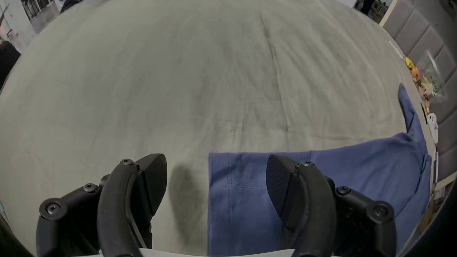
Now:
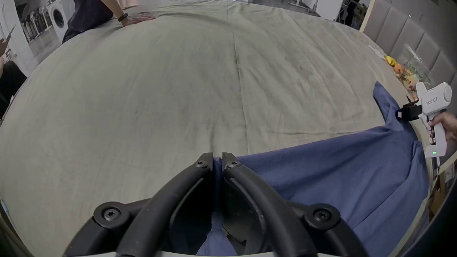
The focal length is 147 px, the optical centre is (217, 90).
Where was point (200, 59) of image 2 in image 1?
[220, 27]
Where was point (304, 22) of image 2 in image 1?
[329, 4]
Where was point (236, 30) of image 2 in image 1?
[262, 0]
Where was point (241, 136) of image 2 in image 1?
[281, 142]
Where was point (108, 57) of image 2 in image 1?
[102, 25]
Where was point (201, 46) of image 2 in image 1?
[221, 13]
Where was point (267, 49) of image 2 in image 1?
[300, 26]
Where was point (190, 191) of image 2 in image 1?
on the gripper
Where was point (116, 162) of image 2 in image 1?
[103, 172]
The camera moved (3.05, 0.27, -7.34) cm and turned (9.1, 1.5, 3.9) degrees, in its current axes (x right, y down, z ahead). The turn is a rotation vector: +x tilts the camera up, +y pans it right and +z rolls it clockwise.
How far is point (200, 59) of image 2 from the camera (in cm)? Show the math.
Match in image 1: (220, 27)
Lens distortion: small
Without the rotation = (220, 27) rotated by (-9.1, -1.5, -3.9) degrees = (213, 53)
Parallax in x = 213 - 200 = 13 px
Pixels from centre = 213 - 217 = -4 px
Depth = (focal length · move right - pixels from centre · move ahead) / parallax = (147 · 3.05 - (-4) · (-7.34)) / 13 = (448.35 - 29.36) / 13 = 418.99 / 13 = 32.2 cm
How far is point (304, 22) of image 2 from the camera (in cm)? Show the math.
Match in image 1: (329, 4)
Lens distortion: too large to triangulate
Depth ≈ 57.9 cm
